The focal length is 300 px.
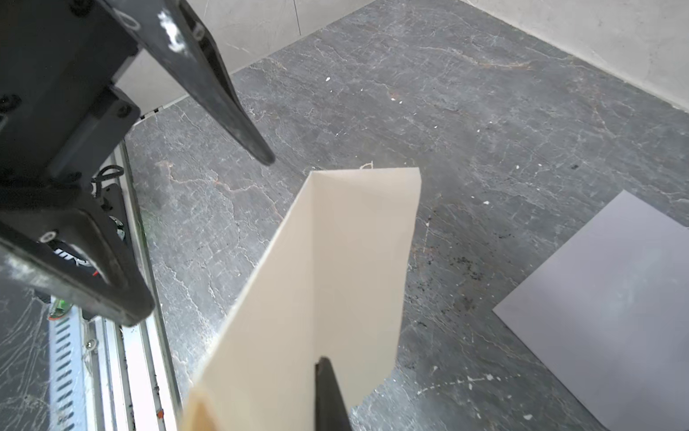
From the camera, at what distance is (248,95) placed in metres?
0.533

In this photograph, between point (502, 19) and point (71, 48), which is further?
point (502, 19)

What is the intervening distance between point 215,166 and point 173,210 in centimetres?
8.9

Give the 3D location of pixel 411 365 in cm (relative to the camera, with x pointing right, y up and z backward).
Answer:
(6.4, -13.8, -31.0)

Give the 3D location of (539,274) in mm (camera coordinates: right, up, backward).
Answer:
(206, -58, -344)

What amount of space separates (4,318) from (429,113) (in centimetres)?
65.3

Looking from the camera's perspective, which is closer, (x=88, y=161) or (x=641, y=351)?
(x=88, y=161)

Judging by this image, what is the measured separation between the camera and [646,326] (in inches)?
12.43

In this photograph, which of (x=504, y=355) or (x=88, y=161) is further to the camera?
(x=504, y=355)

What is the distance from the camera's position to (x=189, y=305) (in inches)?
13.92

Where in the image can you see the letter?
(323, 265)

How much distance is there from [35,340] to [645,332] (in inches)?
26.19

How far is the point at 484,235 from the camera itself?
0.369m

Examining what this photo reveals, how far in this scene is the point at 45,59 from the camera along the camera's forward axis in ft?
0.298

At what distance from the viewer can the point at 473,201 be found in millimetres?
392

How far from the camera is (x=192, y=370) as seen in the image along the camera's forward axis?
0.319 meters

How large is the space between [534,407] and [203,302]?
1.149 ft

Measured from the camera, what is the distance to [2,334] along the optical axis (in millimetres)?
348
